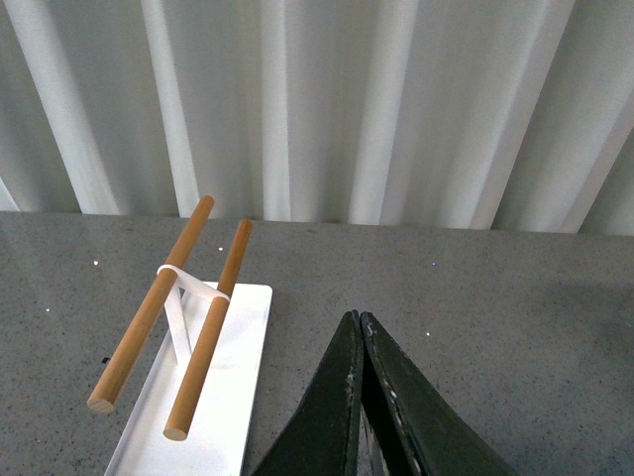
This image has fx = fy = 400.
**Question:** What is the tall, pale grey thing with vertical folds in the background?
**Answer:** It looks like a curtain.

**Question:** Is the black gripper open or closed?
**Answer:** The gripper looks closed, with its tips together.

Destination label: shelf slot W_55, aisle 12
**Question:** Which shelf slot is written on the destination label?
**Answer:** Slot W_55

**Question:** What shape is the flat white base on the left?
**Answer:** A flat rectangle

**Question:** Is the separation between the desktop at (496, 318) and the camera under 300 millimeters? Reply YES or NO.
**Answer:** NO.

**Question:** please estimate depth for the surface at (78, 77)
Give it in millimeters. Roughly is fine.
**Answer:** 523 millimeters.

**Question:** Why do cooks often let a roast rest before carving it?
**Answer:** Resting helps the meat keep more of its juices when it is cut.

**Question:** the surface at (399, 31) or the surface at (518, 136) nearer to camera
**Answer:** The surface at (399, 31).

